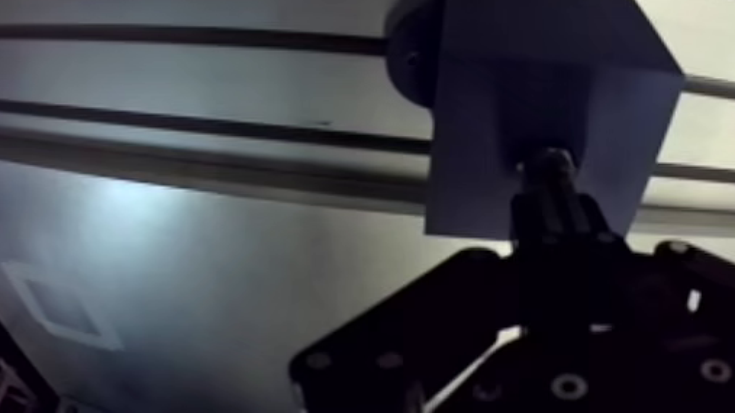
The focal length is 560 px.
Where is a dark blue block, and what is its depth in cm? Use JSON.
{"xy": [558, 74], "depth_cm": 15.8}
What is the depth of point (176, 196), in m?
0.270
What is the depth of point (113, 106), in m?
0.251
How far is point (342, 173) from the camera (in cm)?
27.4
